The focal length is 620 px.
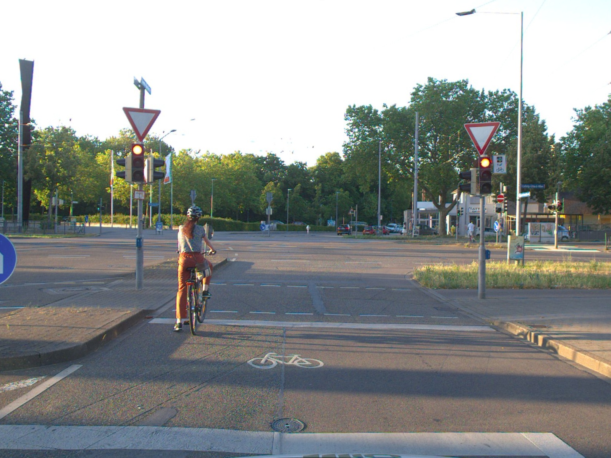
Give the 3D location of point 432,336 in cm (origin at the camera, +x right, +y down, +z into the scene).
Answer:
(187, 151, 906)

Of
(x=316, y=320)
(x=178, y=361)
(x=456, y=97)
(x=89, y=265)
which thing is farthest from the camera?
(x=456, y=97)

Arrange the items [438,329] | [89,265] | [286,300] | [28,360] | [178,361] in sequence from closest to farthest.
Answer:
1. [28,360]
2. [178,361]
3. [438,329]
4. [286,300]
5. [89,265]

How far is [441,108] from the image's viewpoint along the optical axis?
210ft

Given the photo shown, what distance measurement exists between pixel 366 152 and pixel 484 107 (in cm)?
1409

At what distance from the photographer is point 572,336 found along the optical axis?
27.9 feet

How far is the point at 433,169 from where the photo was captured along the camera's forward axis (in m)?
65.1

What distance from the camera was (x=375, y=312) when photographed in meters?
11.6

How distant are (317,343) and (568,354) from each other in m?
3.28

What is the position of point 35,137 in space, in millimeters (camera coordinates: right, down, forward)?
(-32757, -10525, 75607)

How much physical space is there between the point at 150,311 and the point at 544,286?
1076 cm

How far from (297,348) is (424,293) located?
7.81 m

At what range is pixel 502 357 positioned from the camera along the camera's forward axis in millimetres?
7644

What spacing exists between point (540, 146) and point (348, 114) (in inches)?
811

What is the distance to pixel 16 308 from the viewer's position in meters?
11.1

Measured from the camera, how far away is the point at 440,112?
66302 millimetres

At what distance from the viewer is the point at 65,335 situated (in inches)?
305

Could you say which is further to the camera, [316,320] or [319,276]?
[319,276]

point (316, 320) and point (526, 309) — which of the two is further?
point (526, 309)

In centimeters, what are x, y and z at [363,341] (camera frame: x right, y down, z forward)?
(80, 148, 848)

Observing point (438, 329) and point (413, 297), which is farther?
point (413, 297)

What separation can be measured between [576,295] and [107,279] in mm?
11963

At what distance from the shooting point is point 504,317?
10944 millimetres
